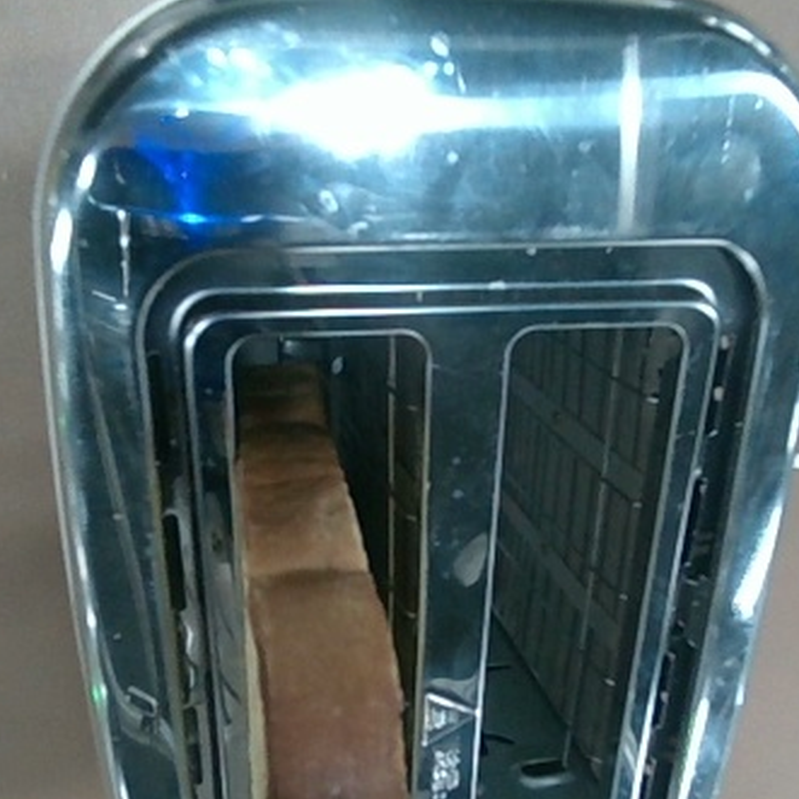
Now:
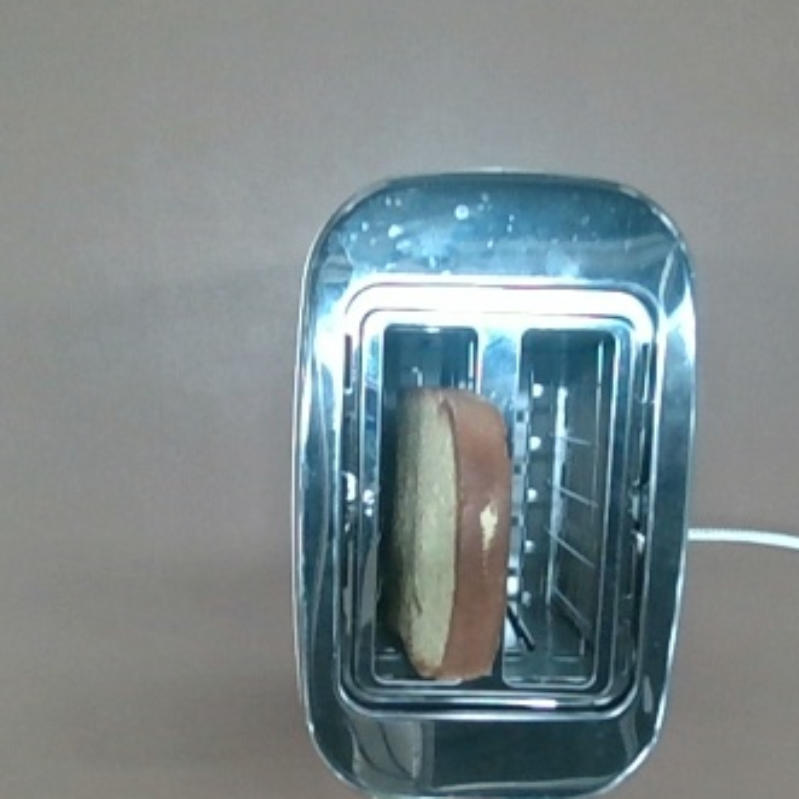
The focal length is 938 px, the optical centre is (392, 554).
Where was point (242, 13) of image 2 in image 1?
out of view
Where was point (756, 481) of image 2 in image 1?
hidden
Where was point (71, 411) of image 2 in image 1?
out of view
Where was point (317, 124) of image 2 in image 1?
out of view
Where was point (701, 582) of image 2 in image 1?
hidden
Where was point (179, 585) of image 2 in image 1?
out of view
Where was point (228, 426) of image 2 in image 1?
out of view
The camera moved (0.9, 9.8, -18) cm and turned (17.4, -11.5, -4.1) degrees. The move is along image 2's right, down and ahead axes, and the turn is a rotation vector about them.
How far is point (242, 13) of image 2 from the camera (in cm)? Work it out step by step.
Match in image 1: out of view, so can't triangulate
Depth: about 50.0 cm
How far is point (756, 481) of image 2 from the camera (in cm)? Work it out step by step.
Match in image 1: hidden, so can't triangulate
Depth: about 54.3 cm
